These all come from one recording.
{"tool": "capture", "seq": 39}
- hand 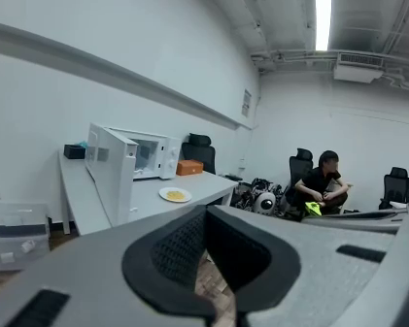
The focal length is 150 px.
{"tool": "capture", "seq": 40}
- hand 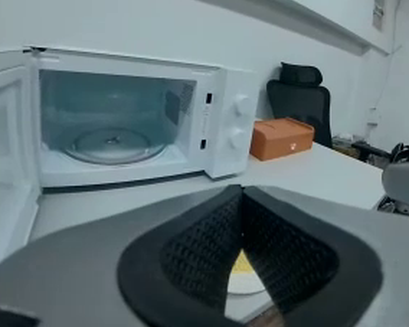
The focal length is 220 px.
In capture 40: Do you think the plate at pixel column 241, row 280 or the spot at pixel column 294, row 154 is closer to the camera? the plate at pixel column 241, row 280
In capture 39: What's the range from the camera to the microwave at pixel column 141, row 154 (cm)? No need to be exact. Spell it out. ninety centimetres
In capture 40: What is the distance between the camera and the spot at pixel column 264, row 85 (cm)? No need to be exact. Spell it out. one hundred thirty-eight centimetres
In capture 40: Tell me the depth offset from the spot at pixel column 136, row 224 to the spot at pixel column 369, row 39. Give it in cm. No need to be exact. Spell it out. one hundred fifty-four centimetres
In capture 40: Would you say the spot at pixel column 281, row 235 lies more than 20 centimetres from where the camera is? no
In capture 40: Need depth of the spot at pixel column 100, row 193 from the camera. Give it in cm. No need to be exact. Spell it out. forty-three centimetres
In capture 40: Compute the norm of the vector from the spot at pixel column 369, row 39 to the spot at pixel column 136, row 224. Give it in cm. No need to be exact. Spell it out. two hundred sixty-five centimetres
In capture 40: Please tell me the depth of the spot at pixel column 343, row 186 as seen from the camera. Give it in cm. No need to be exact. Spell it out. fifty-two centimetres
